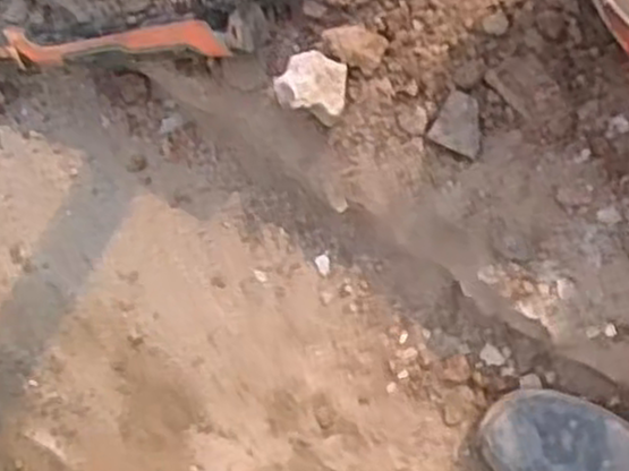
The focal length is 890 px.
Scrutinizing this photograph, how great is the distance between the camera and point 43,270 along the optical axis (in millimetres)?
747

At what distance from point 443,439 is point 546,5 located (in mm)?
355

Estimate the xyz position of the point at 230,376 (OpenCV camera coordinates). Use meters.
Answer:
(-0.072, 0.120, 0.758)

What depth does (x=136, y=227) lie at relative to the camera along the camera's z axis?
29.25 inches

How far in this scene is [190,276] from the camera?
745mm

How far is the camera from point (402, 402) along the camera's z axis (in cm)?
75.5

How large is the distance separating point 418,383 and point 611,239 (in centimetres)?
20.2

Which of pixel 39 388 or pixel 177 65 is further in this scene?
pixel 39 388

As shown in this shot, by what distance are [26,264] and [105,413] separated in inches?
5.76

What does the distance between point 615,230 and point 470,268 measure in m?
0.108

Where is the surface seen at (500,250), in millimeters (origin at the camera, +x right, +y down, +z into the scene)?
(132, 11, 644)

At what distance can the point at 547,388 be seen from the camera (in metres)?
0.709

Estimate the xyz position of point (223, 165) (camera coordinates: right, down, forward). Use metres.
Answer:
(-0.075, -0.057, 0.728)

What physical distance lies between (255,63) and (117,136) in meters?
0.157

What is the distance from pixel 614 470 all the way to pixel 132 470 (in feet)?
1.279

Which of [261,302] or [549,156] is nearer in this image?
[549,156]

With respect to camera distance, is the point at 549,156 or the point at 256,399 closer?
the point at 549,156

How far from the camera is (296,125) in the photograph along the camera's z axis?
662 mm

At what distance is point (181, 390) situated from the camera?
0.753 meters

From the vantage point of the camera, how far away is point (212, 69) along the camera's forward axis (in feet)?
2.177

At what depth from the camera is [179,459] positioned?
2.493ft
